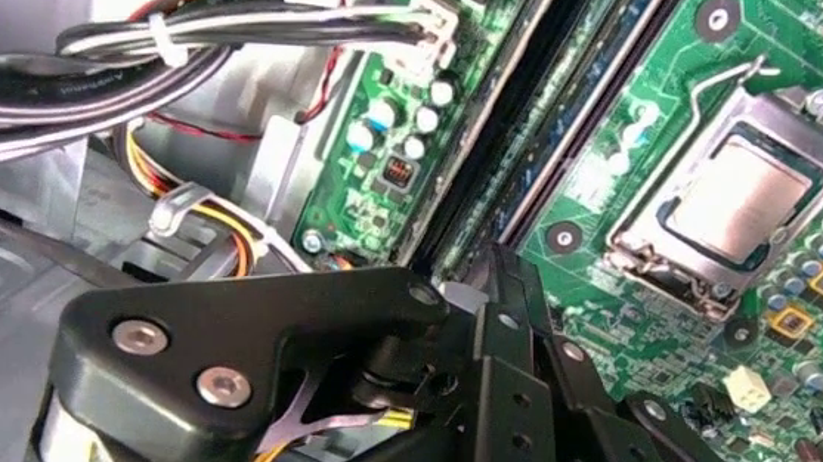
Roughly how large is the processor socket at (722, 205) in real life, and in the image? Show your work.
True size ≈ 6.6 cm
Opposite edges: (651, 286), (803, 115)
Apparent size = √((803 - 651)² + (286 - 115)²) = 229 px
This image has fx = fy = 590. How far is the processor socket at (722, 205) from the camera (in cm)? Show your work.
Depth = focal length · true size / apparent size = 590 · 6.6 / 229 = 17.0 cm
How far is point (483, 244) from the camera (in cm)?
19.4
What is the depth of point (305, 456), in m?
0.274
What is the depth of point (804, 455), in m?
0.231
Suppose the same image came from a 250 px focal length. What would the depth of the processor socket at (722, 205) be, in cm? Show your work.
Depth = focal length · true size / apparent size = 250 · 6.6 / 229 = 7.2 cm
